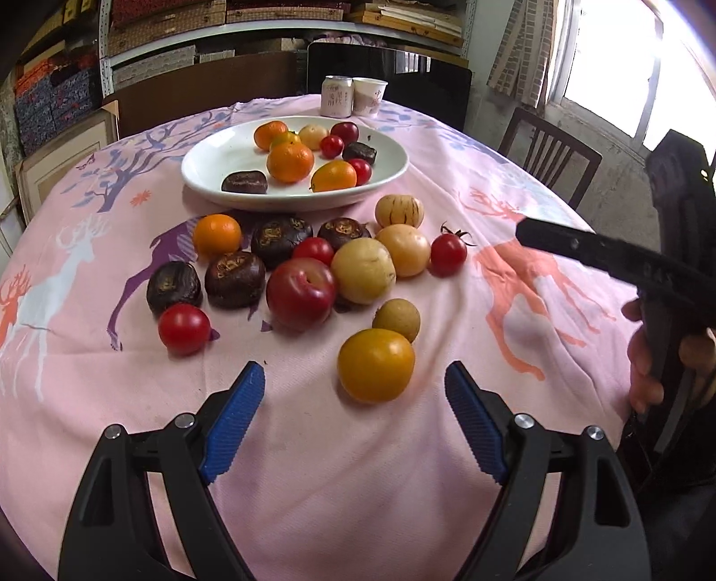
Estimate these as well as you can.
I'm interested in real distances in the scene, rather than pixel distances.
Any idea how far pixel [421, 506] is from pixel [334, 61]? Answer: It comes to 3.403 metres.
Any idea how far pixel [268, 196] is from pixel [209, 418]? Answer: It comes to 0.161 metres.
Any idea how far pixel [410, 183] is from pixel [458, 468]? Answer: It comes to 0.284 metres.
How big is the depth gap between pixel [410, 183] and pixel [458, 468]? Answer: Around 0.187 metres, I think.
